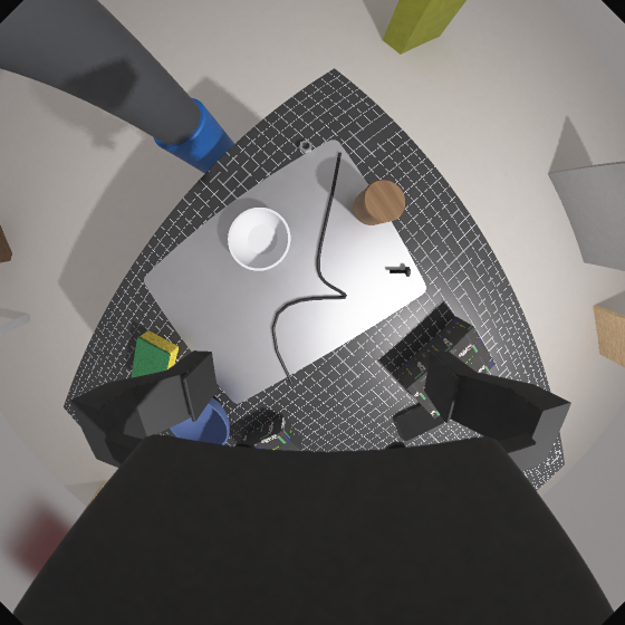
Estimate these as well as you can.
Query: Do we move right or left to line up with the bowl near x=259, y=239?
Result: left
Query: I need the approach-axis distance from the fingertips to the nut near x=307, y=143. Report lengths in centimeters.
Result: 24.1 cm
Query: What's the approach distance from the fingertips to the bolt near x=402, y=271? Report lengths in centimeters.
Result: 24.8 cm
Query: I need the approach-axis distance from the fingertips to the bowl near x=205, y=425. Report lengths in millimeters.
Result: 244 mm
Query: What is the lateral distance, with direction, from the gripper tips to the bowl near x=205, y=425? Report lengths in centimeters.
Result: left by 20.4 cm
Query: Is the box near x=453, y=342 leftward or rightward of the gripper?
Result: right
